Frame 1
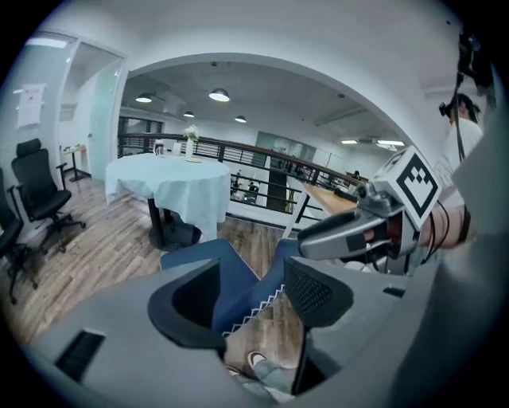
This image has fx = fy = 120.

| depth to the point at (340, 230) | 0.11 m |
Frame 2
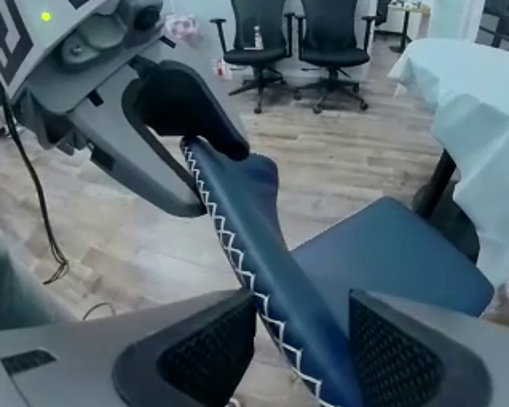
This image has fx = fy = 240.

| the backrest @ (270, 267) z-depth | 0.11 m |
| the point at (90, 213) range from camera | 1.35 m |
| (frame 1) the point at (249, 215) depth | 1.68 m |
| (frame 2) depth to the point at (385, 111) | 1.71 m |
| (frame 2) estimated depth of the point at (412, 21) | 2.71 m |
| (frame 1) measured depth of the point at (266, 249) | 1.26 m |
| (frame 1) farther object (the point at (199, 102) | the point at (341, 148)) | the point at (341, 148) |
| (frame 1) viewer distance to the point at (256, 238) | 1.40 m |
